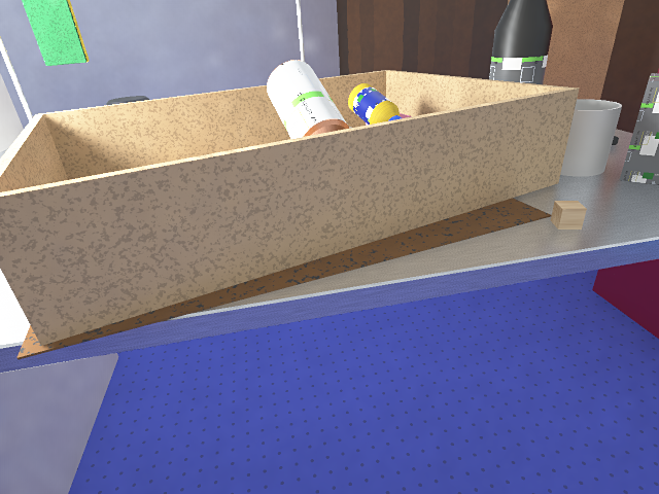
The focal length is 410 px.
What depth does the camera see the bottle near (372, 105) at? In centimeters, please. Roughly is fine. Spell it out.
Sixty-two centimetres.
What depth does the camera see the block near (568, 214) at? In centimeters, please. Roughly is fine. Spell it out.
Forty-two centimetres.
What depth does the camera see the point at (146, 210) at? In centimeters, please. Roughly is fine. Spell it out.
Thirty-one centimetres.
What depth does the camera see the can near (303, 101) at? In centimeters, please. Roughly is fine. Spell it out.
Forty-seven centimetres.
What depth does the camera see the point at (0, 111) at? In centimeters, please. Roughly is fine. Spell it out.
Ninety-five centimetres.
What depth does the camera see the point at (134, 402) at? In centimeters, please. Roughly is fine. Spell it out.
One hundred twenty-two centimetres.
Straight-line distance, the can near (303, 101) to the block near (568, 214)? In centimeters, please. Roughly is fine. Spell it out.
Thirty-one centimetres.
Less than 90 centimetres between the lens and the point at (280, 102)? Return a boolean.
True
